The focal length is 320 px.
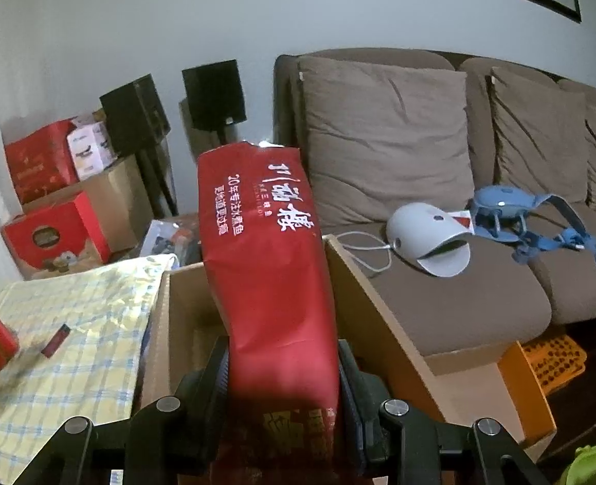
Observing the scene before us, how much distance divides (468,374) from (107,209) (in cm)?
108.5

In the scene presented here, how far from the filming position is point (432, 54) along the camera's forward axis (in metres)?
0.930

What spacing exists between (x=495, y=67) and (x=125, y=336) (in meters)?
1.305

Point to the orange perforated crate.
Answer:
(547, 359)

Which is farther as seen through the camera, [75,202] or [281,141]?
[281,141]

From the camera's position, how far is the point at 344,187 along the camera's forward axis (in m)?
0.862

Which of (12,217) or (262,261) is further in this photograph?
(12,217)

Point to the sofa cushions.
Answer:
[470, 287]

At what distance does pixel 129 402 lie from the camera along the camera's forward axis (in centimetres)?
26.3

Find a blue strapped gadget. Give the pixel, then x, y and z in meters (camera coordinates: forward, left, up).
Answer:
(516,210), at (0.738, -0.619, 0.100)

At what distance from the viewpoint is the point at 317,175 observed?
0.882 metres

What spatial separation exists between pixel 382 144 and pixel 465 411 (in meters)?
0.715

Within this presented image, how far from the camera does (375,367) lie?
32.2 cm

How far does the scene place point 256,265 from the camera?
0.127 m

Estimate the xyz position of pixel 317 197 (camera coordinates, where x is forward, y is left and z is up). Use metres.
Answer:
(0.884, -0.054, 0.125)

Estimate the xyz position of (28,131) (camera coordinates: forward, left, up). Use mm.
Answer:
(820, 1014, 448)

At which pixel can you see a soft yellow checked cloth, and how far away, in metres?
(79, 384), 0.275 metres

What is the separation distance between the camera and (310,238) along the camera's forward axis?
0.451 ft

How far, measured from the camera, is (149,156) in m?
0.963

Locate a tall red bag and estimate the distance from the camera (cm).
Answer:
(274, 282), 12.0 cm

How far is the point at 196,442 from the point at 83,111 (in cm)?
142.7

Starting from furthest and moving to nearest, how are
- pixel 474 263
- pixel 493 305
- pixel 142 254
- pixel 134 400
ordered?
pixel 142 254 → pixel 474 263 → pixel 493 305 → pixel 134 400
